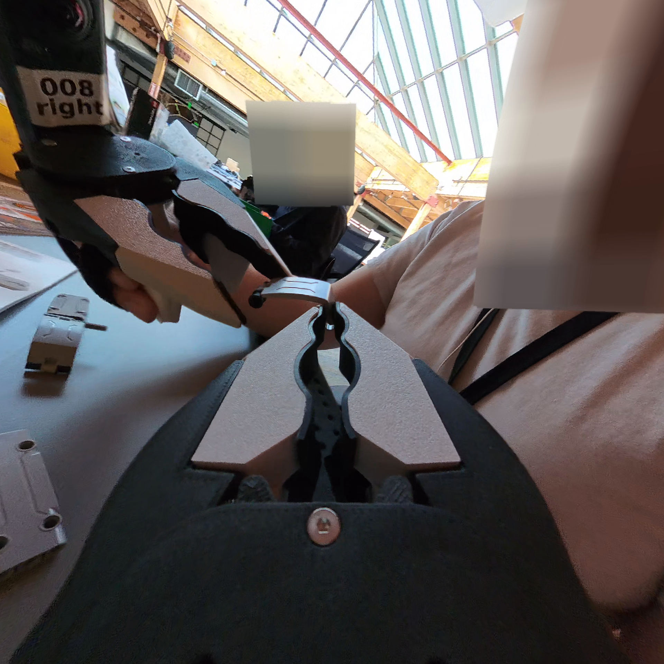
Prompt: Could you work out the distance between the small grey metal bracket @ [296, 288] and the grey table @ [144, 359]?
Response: Approx. 0.203 metres

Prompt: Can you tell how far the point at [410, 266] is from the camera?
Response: Approx. 0.354 metres

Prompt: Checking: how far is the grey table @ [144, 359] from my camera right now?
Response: Approx. 0.260 metres

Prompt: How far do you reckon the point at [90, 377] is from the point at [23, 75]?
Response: Approx. 0.182 metres

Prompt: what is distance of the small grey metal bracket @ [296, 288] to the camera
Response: Approx. 0.141 metres

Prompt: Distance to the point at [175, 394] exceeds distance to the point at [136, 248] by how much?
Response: Approx. 0.113 metres

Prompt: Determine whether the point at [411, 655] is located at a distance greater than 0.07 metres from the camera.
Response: No

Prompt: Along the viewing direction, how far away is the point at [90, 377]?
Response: Approx. 0.215 metres

